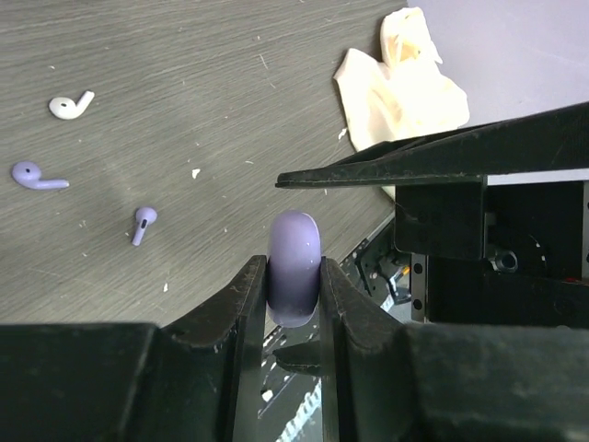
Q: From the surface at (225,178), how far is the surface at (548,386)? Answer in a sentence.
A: The actual distance between the surface at (225,178) and the surface at (548,386) is close to 34.4 centimeters.
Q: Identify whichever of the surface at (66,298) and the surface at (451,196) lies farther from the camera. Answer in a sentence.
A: Depth comparison of the surface at (66,298) and the surface at (451,196): the farther is the surface at (66,298).
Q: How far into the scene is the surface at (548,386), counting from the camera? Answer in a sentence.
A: Relative to the camera, the surface at (548,386) sits at a depth of 3.1 centimeters.
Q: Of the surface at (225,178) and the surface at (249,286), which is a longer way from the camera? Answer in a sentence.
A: Of the pair the surface at (225,178) and the surface at (249,286), the one farther out is the surface at (225,178).
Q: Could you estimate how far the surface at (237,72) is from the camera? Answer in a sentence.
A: The surface at (237,72) sits 36.8 centimeters from the camera.
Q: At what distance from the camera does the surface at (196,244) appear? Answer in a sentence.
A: From where the picture was taken, the surface at (196,244) is about 33.5 centimeters away.
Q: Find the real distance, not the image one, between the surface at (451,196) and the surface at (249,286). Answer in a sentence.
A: The distance from the surface at (451,196) to the surface at (249,286) is 11.4 centimeters.
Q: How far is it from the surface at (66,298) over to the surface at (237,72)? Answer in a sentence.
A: As the crow flies, the surface at (66,298) to the surface at (237,72) is 25.9 centimeters.
